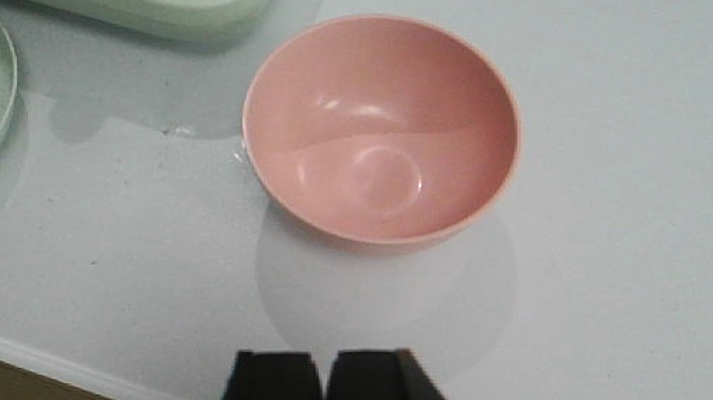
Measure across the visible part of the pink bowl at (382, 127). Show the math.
Physical span ~ 13.6 cm
Opposite edges: (243, 130), (517, 130)
Span in the image = 517 - 243 = 274 px
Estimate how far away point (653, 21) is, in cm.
45.1
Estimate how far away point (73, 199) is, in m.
0.376
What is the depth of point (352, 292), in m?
0.356
